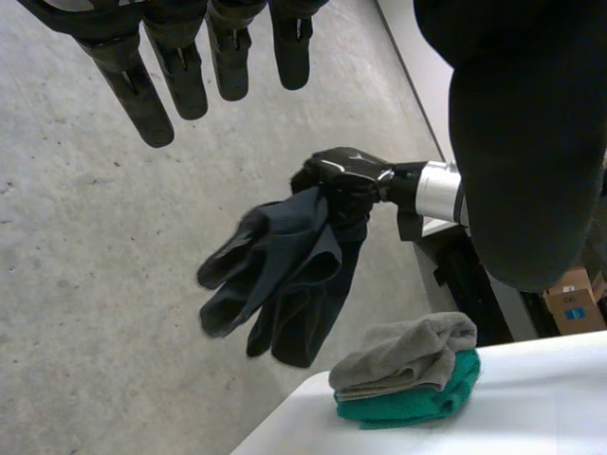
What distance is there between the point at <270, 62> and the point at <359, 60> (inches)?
35.0in
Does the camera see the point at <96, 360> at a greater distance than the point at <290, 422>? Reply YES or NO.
NO
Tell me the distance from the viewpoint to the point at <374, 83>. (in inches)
80.5in
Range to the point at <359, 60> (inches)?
78.6in
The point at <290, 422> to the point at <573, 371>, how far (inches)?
19.0in
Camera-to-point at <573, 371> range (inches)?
20.3in
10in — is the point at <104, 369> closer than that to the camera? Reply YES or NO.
NO
